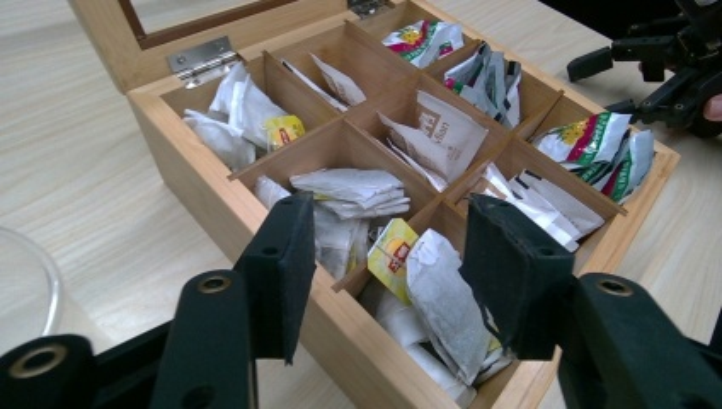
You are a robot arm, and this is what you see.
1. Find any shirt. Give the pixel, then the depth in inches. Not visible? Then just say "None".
None
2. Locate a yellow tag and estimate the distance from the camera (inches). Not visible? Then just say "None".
column 390, row 254, 6.2 inches
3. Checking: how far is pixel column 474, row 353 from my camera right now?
5.9 inches
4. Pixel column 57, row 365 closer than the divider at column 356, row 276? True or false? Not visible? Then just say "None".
True
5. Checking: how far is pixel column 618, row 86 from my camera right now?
16.0 inches
